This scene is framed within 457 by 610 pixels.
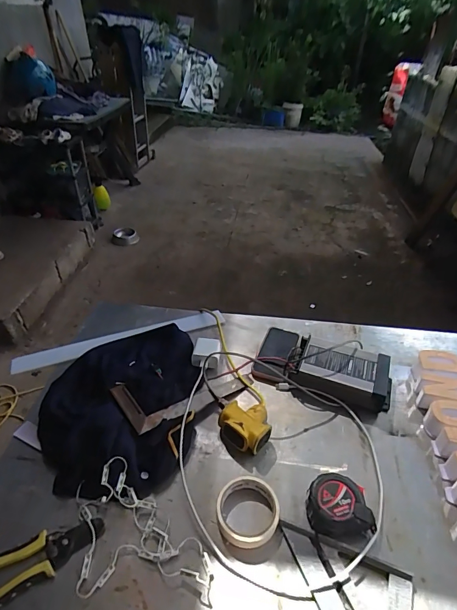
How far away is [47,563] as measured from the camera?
500 millimetres

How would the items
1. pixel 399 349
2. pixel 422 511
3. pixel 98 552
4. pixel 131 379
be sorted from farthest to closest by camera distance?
pixel 399 349
pixel 131 379
pixel 422 511
pixel 98 552

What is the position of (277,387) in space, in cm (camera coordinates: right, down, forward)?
(9.7, 16.4, 75.6)

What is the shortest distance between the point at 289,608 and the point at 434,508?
276 millimetres

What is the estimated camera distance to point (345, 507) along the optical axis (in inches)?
21.16

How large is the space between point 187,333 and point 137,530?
0.398m

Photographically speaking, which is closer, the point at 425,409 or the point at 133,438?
the point at 133,438

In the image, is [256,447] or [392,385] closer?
[256,447]

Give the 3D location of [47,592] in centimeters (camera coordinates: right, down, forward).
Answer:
(-23.1, 36.8, 48.3)

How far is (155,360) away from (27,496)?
0.309 m

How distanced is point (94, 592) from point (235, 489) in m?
0.223

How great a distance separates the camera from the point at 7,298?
2121 millimetres

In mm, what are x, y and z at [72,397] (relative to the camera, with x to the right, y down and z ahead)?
(-280, 165, 679)

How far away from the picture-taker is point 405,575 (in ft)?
1.635

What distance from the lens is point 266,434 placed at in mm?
630

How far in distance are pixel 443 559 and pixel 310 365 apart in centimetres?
34.6

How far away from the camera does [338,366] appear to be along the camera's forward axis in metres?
0.739

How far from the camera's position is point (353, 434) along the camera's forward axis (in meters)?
0.671

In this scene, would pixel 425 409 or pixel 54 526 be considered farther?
pixel 425 409

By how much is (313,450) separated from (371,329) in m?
0.374

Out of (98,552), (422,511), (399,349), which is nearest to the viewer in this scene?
(98,552)

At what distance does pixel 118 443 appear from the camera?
1.983 feet

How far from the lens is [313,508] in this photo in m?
0.541
